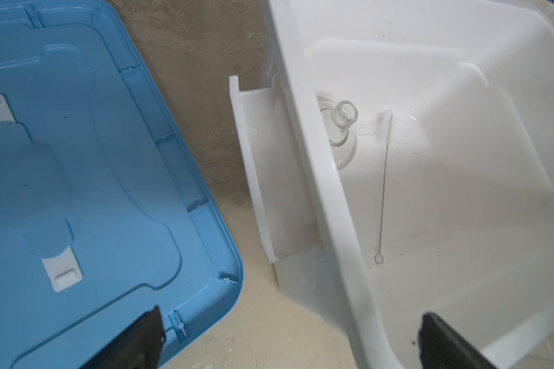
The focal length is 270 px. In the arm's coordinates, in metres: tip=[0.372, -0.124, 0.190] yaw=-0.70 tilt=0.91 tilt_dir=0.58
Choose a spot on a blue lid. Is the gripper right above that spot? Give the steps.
Blue lid: at (77, 231)
Where the gripper would land: (223, 310)
Gap right in the image: about -0.122 m
Gap up in the image: about 0.057 m
Image right, in the arm's axes = (cos(yaw), sin(yaw)) = (cos(-0.70), sin(-0.70)) = (0.765, -0.644)
Image up, in the arm's axes = (-sin(yaw), cos(yaw)) = (0.644, 0.765)
Move = gap right * image right + gap up * image up = -0.122 * (0.765, -0.644) + 0.057 * (0.644, 0.765) = (-0.057, 0.122) m
Target = tip + move = (0.372, -0.124) + (-0.057, 0.122) = (0.315, -0.002) m
Distance to move = sqrt((-0.057)^2 + 0.122^2) = 0.135 m
Lined up (within 0.02 m)? 0.135 >= 0.02, so no
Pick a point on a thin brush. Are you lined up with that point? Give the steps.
Thin brush: at (385, 118)
Where the gripper would land: (223, 310)
Gap right in the image: about 0.211 m
Gap up in the image: about 0.232 m
Image right, in the arm's axes = (cos(yaw), sin(yaw)) = (cos(-0.70), sin(-0.70)) = (0.765, -0.644)
Image up, in the arm's axes = (-sin(yaw), cos(yaw)) = (0.644, 0.765)
Move = gap right * image right + gap up * image up = 0.211 * (0.765, -0.644) + 0.232 * (0.644, 0.765) = (0.311, 0.042) m
Target = tip + move = (0.372, -0.124) + (0.311, 0.042) = (0.683, -0.082) m
Distance to move = sqrt(0.311^2 + 0.042^2) = 0.314 m
Lined up (within 0.02 m)? 0.314 >= 0.02, so no
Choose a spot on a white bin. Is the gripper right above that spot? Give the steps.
White bin: at (522, 221)
Where the gripper would land: (223, 310)
Gap right in the image: about 0.321 m
Gap up in the image: about 0.081 m
Image right, in the arm's axes = (cos(yaw), sin(yaw)) = (cos(-0.70), sin(-0.70)) = (0.765, -0.644)
Image up, in the arm's axes = (-sin(yaw), cos(yaw)) = (0.644, 0.765)
Move = gap right * image right + gap up * image up = 0.321 * (0.765, -0.644) + 0.081 * (0.644, 0.765) = (0.298, -0.145) m
Target = tip + move = (0.372, -0.124) + (0.298, -0.145) = (0.670, -0.269) m
Distance to move = sqrt(0.298^2 + (-0.145)^2) = 0.331 m
Lined up (within 0.02 m)? 0.331 >= 0.02, so no
